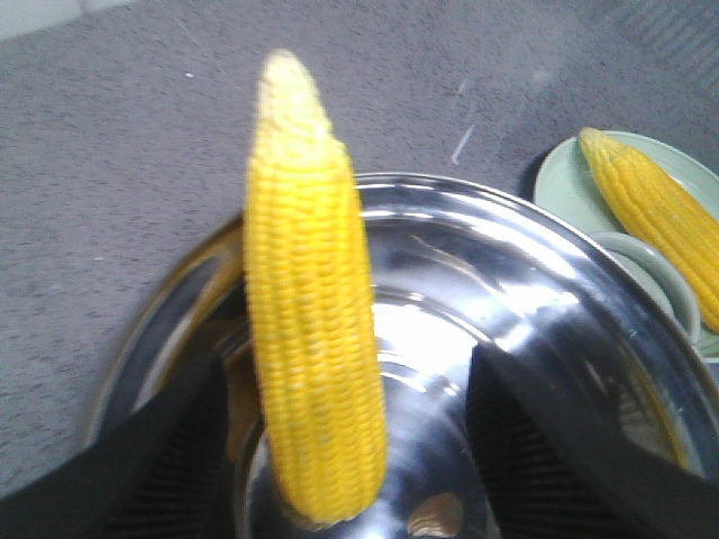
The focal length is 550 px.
* **depth to the surface at x=398, y=403:** 12 inches
* **green plate position in the image:** x=555, y=180
